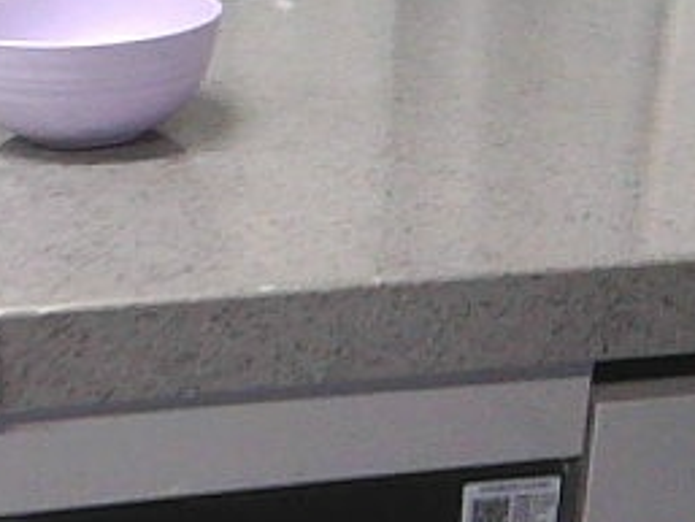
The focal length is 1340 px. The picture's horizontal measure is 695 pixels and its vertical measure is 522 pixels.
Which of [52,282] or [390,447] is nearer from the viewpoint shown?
[52,282]

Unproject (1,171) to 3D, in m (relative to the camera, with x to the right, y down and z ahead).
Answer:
(-0.154, -0.040, 0.592)

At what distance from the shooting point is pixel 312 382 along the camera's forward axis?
49.8 cm

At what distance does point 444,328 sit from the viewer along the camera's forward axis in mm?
503

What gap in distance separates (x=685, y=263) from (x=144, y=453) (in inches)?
8.28

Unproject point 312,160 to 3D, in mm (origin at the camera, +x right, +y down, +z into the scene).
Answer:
(-15, -45, 615)

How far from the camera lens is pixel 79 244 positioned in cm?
51.2

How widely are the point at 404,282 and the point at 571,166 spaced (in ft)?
0.499

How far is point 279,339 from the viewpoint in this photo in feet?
1.596

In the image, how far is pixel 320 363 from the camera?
495 mm

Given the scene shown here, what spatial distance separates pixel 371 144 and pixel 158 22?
0.131m

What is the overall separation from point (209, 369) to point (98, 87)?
16.2cm

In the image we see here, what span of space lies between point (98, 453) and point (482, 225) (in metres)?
0.175

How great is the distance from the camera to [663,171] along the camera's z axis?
23.88 inches

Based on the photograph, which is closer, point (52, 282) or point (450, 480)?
point (52, 282)

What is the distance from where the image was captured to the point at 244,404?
0.501 meters

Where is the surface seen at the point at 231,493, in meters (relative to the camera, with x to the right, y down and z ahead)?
(-0.044, 0.090, 0.519)

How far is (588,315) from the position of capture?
1.696ft

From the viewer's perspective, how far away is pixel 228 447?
1.668ft

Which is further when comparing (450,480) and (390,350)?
(450,480)

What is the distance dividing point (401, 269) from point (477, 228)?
2.07 inches
